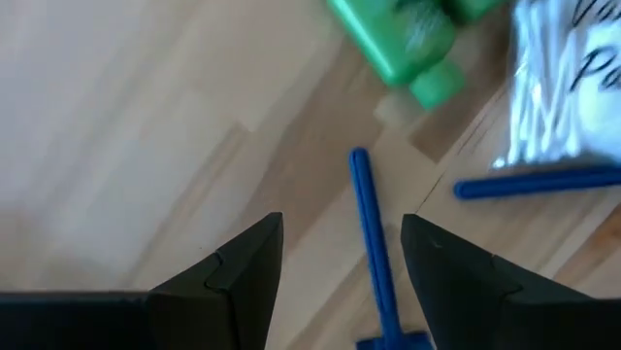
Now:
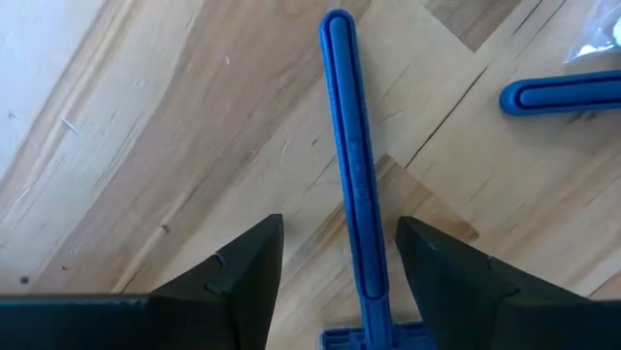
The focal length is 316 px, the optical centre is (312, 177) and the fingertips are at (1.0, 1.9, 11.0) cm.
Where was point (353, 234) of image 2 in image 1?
[372, 265]
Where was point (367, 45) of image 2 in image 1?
[376, 164]
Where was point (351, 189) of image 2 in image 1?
[370, 237]
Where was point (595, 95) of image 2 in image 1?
[505, 188]
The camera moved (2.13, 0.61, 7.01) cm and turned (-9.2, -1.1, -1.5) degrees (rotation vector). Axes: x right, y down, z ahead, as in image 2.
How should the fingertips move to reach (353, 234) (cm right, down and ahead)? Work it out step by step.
Match in image 1: (372, 265)
Lens distortion: small
Without the rotation = (372, 265) rotated by (9.2, 1.1, 1.5) degrees = (375, 214)
Parallax in x = 375 − 353 = 22 px
Pixels from centre = 375 − 312 = 63 px
Depth = (focal length × move right − pixels from centre × move ahead) / parallax = (316 × 2.13 − 63 × 7.01) / 22 = (673.08 − 441.63) / 22 = 231.45 / 22 = 10.5 cm
Right of the camera = (x − centre x) × depth / focal length = (353 − 312) × 10.5 / 316 = 1.4 cm
Down from the camera = (y − centre y) × depth / focal length = (234 − 177) × 10.5 / 316 = 1.9 cm
From the fingertips = (right, down, depth) − fingertips = (1.4, 1.9, 10.5) − (1.0, 1.9, 11.0) = (0.4, 0.0, -0.5) cm
Between the fingers? yes
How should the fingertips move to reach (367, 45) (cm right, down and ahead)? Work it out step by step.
Match in image 1: (376, 164)
Lens distortion: small
Without the rotation = (376, 164) rotated by (9.2, 1.1, 1.5) degrees = (385, 114)
Parallax in y = 114 − 45 = 69 px
Pixels from centre = 114 − 177 = -63 px
Depth = (focal length × move down − pixels from centre × move ahead) / parallax = (316 × 0.61 − (-63) × 7.01) / 69 = (192.76 − (-441.63)) / 69 = 634.39 / 69 = 9.2 cm
Right of the camera = (x − centre x) × depth / focal length = (367 − 312) × 9.2 / 316 = 1.6 cm
Down from the camera = (y − centre y) × depth / focal length = (45 − 177) × 9.2 / 316 = -3.8 cm
From the fingertips = (right, down, depth) − fingertips = (1.6, -3.8, 9.2) − (1.0, 1.9, 11.0) = (0.6, -5.7, -1.8) cm
Between the fingers? no
